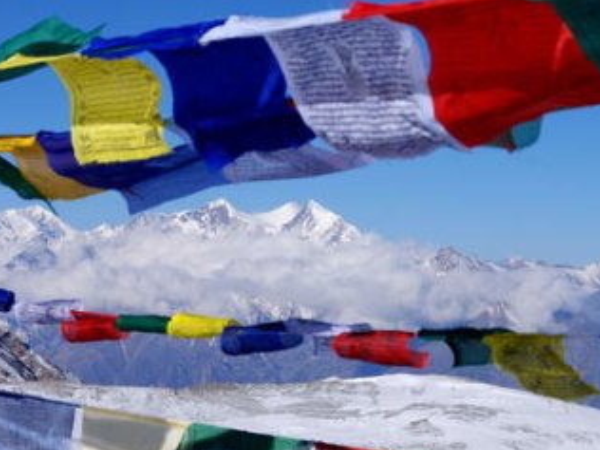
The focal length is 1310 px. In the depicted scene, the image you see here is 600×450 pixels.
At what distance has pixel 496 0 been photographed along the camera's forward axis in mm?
3539

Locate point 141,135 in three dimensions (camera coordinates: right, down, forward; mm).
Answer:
(-571, -322, 4750)

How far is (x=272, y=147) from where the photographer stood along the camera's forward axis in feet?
14.9

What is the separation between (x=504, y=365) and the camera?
5.29 meters

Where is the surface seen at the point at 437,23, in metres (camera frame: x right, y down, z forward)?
(0.39, -0.56, 3.68)

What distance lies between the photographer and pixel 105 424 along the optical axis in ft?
19.3

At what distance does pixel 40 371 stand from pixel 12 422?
93.9ft

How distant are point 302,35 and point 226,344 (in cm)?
236

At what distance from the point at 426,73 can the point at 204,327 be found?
8.11ft

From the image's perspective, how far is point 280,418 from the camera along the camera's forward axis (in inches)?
499

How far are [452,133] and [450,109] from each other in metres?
0.08

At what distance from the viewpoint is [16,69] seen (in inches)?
195

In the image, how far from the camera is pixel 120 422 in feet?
19.0

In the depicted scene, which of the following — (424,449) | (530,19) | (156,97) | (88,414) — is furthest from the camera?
(424,449)

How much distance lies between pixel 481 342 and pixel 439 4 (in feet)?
6.61

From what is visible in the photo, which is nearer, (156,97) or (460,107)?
(460,107)

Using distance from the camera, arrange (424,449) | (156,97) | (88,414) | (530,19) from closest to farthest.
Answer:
1. (530,19)
2. (156,97)
3. (88,414)
4. (424,449)

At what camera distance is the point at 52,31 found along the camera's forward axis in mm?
4800

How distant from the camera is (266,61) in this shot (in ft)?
14.0

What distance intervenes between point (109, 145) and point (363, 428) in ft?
25.8

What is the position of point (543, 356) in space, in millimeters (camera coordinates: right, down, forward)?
(979, 526, 5246)

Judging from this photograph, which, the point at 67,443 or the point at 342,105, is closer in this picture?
the point at 342,105

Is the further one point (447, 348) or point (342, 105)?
point (447, 348)
